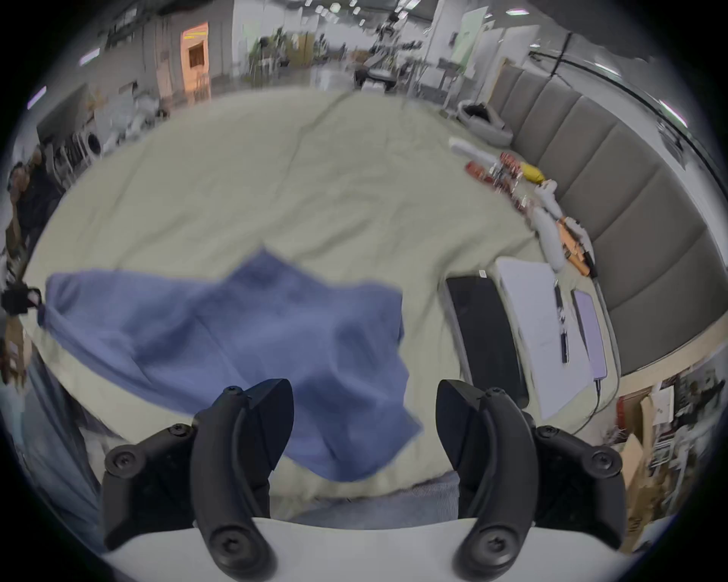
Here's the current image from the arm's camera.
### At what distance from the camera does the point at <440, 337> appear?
It's about 19.8cm away.

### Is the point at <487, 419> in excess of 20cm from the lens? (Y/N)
N

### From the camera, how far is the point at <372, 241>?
Somewhere near 24.0cm.

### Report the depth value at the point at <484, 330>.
Approximately 20.2cm.

